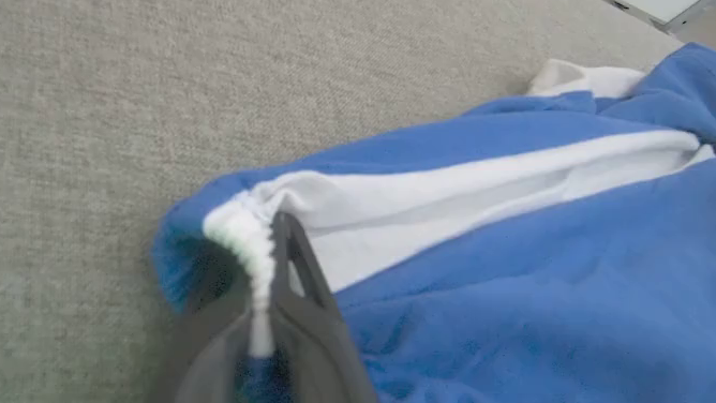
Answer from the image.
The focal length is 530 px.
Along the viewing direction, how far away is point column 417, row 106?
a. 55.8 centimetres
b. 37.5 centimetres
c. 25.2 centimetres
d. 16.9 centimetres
d
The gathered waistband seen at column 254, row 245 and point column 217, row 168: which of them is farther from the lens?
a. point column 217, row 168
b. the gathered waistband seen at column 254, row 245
a
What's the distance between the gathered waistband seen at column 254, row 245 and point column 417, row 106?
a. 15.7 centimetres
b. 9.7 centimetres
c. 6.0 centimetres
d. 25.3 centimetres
b
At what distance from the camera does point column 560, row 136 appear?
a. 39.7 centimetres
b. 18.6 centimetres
b
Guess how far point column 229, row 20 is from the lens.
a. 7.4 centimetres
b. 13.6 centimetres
b
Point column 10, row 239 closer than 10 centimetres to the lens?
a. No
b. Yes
b
